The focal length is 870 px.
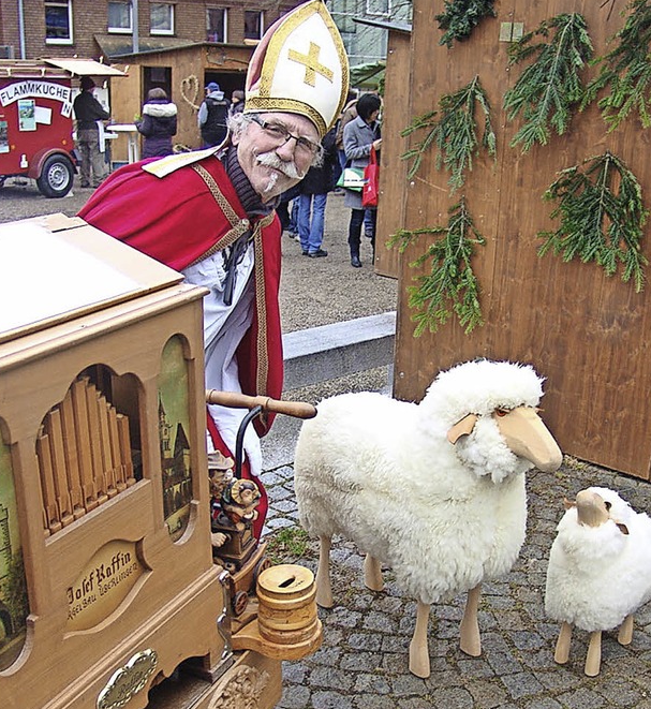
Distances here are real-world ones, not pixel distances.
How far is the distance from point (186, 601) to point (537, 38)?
12.2ft

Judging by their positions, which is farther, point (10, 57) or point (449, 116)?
point (10, 57)

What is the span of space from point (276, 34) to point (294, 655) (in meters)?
1.89

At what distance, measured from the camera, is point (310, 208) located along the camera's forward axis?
10759 mm

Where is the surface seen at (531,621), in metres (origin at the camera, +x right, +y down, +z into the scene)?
(0.85, 1.11, 3.59)

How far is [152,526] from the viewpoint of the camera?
1.92 metres

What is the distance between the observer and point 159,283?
188cm

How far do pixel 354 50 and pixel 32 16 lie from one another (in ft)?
45.6

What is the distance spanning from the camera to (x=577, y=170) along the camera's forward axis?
4646 mm

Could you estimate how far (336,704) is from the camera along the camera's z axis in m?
3.09

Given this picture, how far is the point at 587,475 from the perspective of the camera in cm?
495

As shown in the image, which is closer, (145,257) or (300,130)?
(145,257)

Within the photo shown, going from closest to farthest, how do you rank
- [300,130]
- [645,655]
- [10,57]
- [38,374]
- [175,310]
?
[38,374] → [175,310] → [300,130] → [645,655] → [10,57]

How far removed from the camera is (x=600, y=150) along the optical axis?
458 centimetres

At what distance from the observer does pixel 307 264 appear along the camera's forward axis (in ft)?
34.8

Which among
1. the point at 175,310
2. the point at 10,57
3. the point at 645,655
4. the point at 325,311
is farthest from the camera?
the point at 10,57

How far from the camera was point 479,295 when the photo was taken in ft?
17.1

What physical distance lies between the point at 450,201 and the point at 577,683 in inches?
114

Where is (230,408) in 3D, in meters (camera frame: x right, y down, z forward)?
(-0.31, 0.17, 2.77)

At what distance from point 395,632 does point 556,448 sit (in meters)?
1.20

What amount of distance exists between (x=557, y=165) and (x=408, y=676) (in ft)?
9.35

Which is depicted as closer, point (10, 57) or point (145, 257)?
point (145, 257)

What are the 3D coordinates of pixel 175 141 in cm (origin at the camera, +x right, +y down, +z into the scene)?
(-321, -456, 1849)
